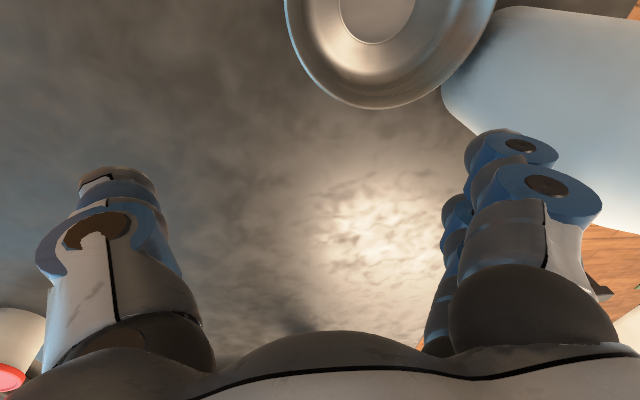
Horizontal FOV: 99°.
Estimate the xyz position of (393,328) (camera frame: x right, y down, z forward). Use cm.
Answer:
(17.4, 30.4, 64.9)

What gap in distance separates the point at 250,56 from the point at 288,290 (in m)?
0.39

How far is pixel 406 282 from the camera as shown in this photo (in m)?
0.53

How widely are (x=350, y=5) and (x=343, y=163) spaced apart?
163 mm

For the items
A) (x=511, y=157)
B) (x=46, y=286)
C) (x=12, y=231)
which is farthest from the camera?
(x=46, y=286)

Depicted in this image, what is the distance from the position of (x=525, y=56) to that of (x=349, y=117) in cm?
16.0

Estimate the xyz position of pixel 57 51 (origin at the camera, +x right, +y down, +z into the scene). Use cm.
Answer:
(-23.0, -13.0, 24.1)

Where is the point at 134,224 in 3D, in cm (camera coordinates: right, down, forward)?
(-5.0, 0.7, 7.4)

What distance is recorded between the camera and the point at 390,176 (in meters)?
0.36

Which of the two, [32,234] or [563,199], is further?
[32,234]

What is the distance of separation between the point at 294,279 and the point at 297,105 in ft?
1.02

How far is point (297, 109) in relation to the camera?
0.968ft

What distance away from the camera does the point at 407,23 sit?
24.8 centimetres

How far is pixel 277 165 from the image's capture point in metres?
0.34

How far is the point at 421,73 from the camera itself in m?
0.25

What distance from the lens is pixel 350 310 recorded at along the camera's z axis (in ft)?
1.89

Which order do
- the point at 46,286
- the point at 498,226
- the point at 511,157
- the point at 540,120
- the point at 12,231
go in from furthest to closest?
the point at 46,286
the point at 12,231
the point at 540,120
the point at 511,157
the point at 498,226

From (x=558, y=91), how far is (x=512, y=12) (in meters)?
0.12

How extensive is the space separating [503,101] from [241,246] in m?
0.36

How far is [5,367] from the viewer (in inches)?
16.16

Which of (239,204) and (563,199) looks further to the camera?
(239,204)

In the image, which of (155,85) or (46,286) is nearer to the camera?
(155,85)

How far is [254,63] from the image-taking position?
0.26 metres
